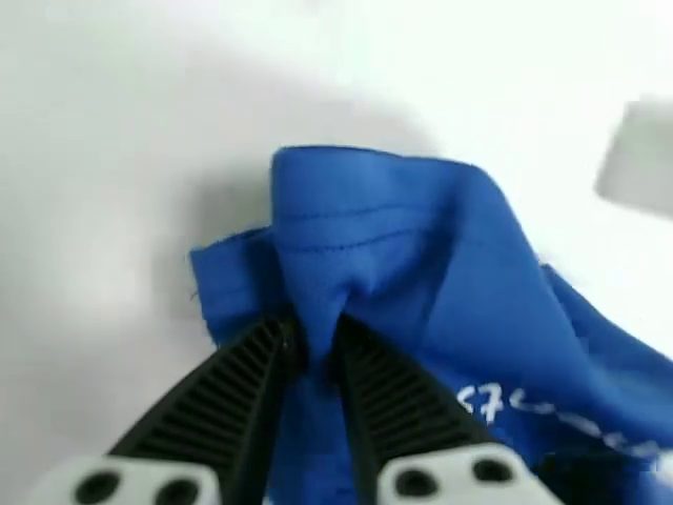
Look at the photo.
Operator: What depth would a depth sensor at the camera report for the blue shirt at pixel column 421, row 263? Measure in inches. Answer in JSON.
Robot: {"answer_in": 5.3}
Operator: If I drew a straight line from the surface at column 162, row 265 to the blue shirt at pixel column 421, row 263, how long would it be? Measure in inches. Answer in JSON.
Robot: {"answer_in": 3.4}
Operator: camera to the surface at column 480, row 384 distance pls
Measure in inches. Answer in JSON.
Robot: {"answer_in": 5.7}
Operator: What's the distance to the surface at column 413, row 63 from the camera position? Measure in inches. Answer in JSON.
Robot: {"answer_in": 5.5}
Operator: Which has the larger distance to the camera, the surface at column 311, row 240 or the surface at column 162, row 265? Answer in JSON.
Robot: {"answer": "surface at column 162, row 265"}
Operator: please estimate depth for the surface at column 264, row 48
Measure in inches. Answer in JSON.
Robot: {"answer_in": 5.4}
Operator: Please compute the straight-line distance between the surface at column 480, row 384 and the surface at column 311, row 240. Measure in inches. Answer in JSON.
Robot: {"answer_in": 2.8}
